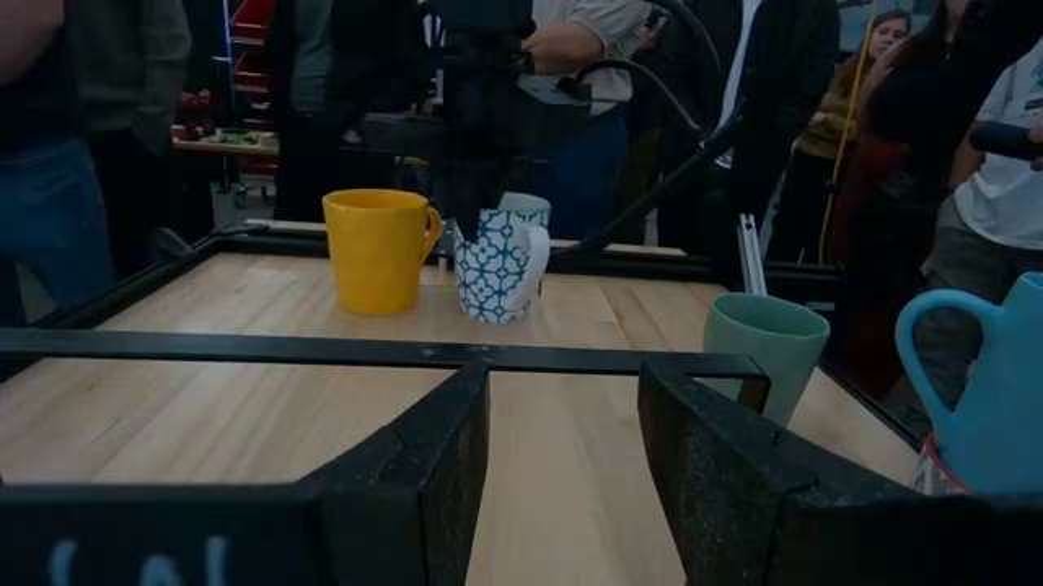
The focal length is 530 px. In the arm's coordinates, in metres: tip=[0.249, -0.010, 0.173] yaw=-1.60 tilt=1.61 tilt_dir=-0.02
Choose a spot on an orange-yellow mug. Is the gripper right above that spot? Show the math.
Orange-yellow mug: at (378, 246)
Spot straight below the gripper: below the image
Error right in the image ≈ -0.140 m
Error up in the image ≈ 0.374 m
Image right, in the arm's axes = (cos(yaw), sin(yaw)) = (cos(-1.60), sin(-1.60)) = (-0.029, -1.000)
Image up, in the arm's axes = (-sin(yaw), cos(yaw)) = (1.000, -0.029)
Move = error right · image right + error up · image up = -0.140 · (-0.029, -1.000) + 0.374 · (1.000, -0.029) = (0.378, 0.129) m
Goal = tip + move = (0.249, -0.010) + (0.378, 0.129) = (0.627, 0.119) m
Distance to move = √(0.378² + 0.129²) = 0.399 m
Lined up (within 0.02 m)? 0.399 ≥ 0.02, so no
